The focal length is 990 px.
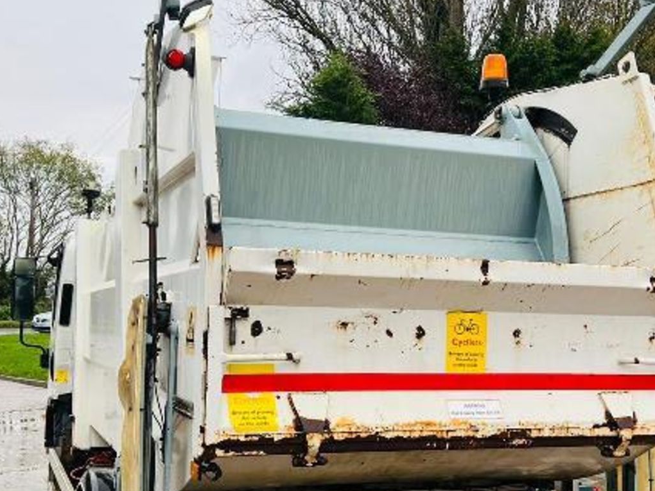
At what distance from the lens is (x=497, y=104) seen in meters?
5.22

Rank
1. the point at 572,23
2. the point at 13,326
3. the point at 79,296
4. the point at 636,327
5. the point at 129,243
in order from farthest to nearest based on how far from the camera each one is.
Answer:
the point at 13,326 > the point at 572,23 > the point at 79,296 > the point at 129,243 > the point at 636,327

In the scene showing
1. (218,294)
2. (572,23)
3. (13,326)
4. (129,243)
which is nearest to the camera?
(218,294)

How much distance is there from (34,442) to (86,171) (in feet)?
104

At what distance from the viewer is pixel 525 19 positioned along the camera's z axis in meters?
19.5

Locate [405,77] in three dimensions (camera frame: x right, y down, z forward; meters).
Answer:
(1.35, -2.90, 17.28)

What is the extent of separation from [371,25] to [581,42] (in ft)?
14.5

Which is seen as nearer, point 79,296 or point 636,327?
point 636,327

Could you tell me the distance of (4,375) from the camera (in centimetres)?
1786

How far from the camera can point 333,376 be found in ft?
10.5

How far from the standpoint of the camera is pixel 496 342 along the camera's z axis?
3.41 m

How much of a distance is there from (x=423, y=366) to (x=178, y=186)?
1.15 metres

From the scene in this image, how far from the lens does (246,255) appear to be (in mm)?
3004

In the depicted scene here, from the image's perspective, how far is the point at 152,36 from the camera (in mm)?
3786

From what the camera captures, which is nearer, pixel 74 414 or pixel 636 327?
pixel 636 327

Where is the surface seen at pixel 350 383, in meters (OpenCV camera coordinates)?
(0.08, 0.45, 3.21)

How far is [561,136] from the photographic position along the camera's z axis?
4.38 m

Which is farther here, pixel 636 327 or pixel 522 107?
pixel 522 107

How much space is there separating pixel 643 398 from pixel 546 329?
47cm

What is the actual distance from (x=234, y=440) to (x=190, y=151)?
107cm

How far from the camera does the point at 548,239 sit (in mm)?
4358

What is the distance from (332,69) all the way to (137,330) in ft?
38.3

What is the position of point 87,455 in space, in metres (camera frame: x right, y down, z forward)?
(-1.32, 1.15, 5.42)
